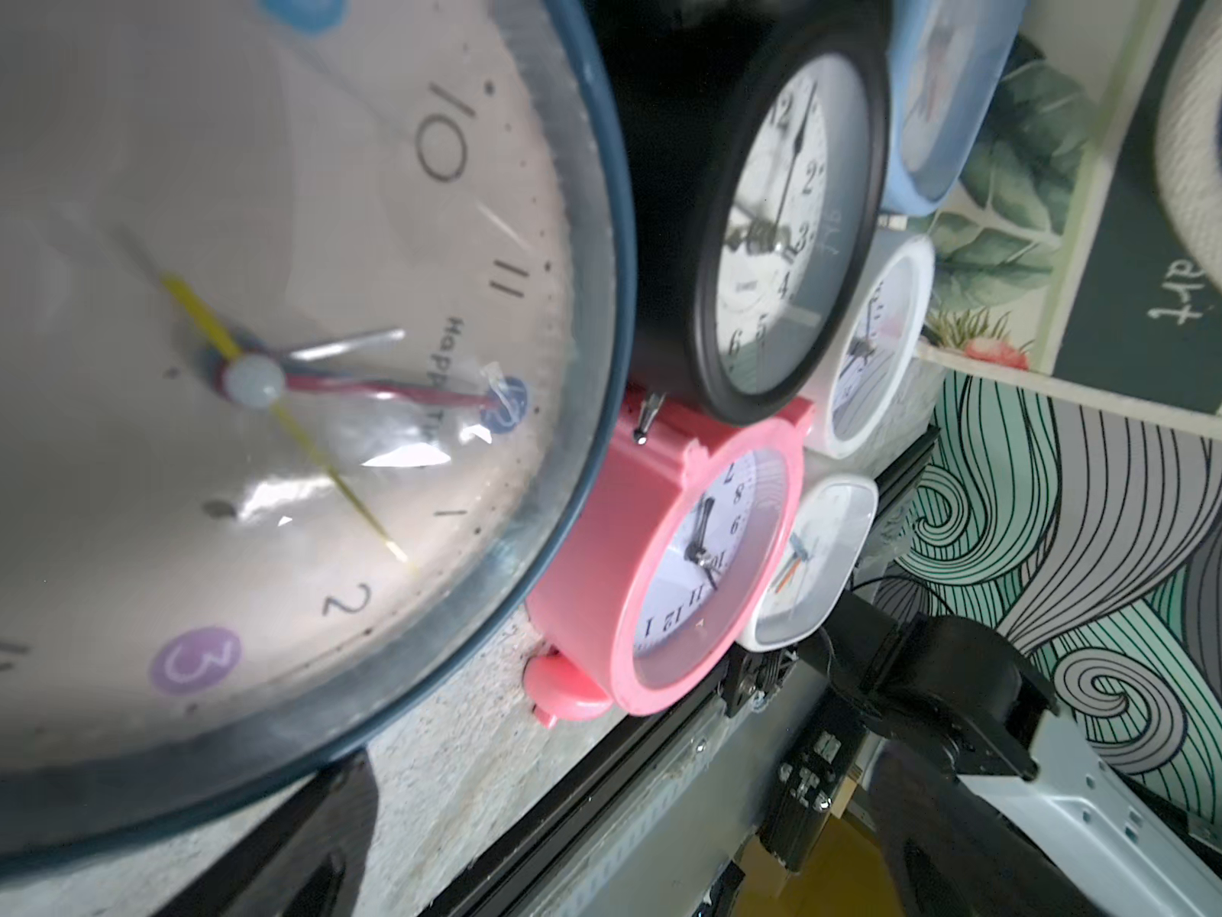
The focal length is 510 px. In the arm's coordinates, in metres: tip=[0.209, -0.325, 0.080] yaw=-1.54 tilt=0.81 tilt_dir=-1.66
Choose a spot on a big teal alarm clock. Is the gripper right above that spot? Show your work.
Big teal alarm clock: pixel (952, 40)
Where the gripper would land: (509, 643)
Gap right in the picture ≈ 0.189 m
Gap up in the picture ≈ 0.115 m
Picture right, in the arm's axes = (cos(yaw), sin(yaw)) = (cos(-1.54), sin(-1.54)) = (0.031, -1.000)
Picture up, in the arm's axes = (-sin(yaw), cos(yaw)) = (1.000, 0.031)
Move = gap right × picture right + gap up × picture up = 0.189 × (0.031, -1.000) + 0.115 × (1.000, 0.031) = (0.121, -0.185) m
Goal = tip + move = (0.209, -0.325) + (0.121, -0.185) = (0.330, -0.510) m
Length of the move = √(0.121² + (-0.185)²) = 0.221 m
Lined up (within 0.02 m)? 0.221 ≥ 0.02, so no
